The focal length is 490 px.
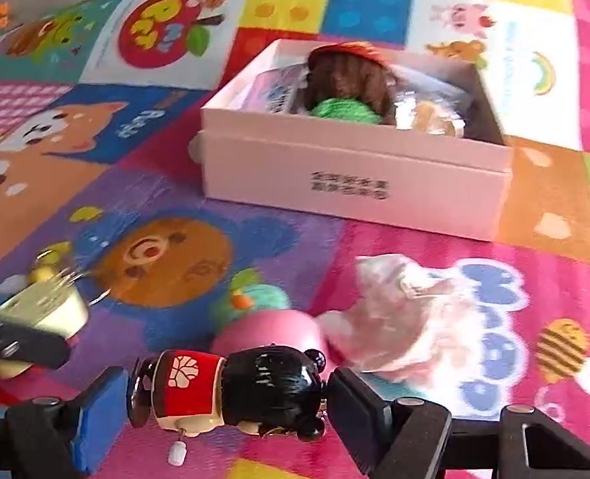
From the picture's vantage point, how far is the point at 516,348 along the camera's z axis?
24.2cm

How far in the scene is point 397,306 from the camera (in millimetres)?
217

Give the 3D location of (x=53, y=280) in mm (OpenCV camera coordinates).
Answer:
(-122, 20, 233)

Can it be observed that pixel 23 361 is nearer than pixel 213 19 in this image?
Yes

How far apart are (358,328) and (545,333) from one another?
0.376 ft

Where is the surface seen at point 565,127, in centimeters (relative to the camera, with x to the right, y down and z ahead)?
(28.4, -11.6, 45.9)

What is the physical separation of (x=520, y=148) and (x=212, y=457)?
0.392m

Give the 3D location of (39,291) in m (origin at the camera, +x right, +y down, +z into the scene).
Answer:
(-0.126, 0.025, 0.224)

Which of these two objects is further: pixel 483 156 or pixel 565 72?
pixel 565 72

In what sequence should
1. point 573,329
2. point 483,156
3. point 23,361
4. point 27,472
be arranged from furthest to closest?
point 483,156 > point 573,329 > point 23,361 > point 27,472

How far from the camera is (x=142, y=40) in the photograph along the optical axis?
1.902ft

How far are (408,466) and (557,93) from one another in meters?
0.517

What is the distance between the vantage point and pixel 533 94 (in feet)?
1.560

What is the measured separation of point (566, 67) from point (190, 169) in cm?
41.8

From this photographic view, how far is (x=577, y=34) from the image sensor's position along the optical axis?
1.572 feet

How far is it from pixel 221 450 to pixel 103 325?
0.099 meters

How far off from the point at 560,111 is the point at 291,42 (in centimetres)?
28.8

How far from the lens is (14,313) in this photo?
0.205m

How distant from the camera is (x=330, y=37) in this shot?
20.87 inches

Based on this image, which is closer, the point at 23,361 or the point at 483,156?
the point at 23,361

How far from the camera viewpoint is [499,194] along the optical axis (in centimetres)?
29.4

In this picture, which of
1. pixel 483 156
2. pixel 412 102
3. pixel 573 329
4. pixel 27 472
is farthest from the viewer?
pixel 412 102

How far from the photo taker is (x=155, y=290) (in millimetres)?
270
